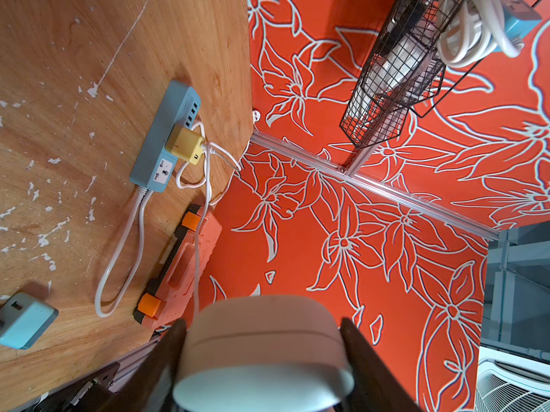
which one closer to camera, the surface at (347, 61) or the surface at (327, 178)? the surface at (347, 61)
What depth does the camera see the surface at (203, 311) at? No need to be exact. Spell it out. eight centimetres
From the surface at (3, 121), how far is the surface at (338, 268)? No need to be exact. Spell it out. eighty-three centimetres
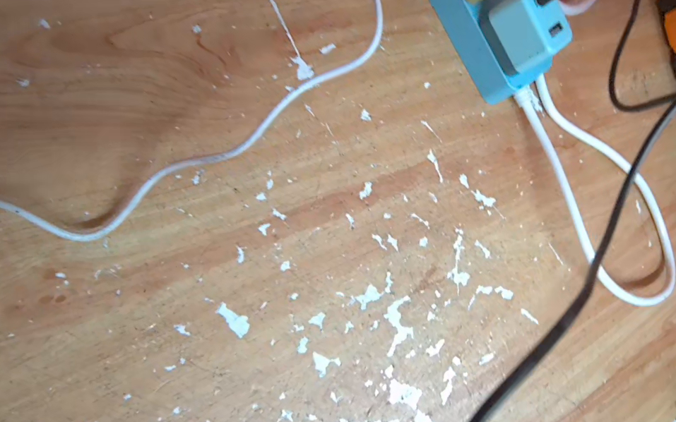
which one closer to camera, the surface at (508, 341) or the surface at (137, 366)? the surface at (137, 366)
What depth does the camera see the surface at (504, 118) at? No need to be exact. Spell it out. thirty-four centimetres
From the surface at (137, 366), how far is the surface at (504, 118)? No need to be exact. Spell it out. twenty-seven centimetres
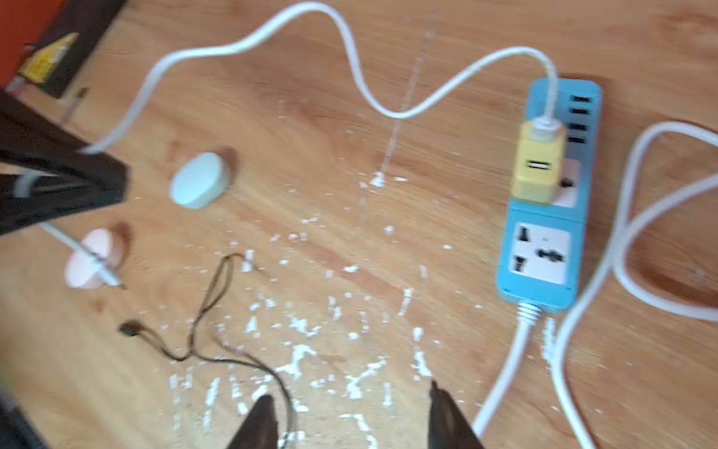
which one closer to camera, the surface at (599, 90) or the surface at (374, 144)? the surface at (599, 90)
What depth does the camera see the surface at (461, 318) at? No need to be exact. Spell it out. thirty-two centimetres
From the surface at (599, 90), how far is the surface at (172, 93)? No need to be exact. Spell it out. forty-five centimetres
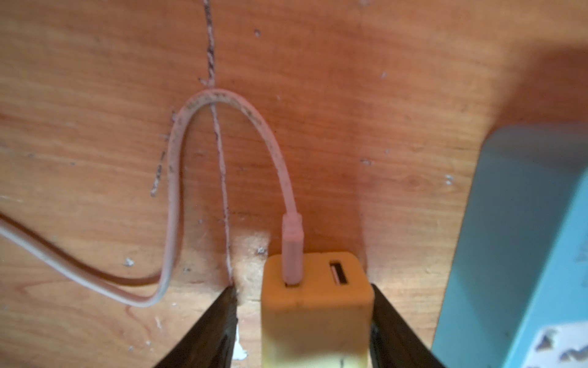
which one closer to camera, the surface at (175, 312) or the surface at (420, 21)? the surface at (420, 21)
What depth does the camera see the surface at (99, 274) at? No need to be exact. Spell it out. nine centimetres
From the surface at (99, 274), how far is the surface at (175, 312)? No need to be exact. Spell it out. three centimetres
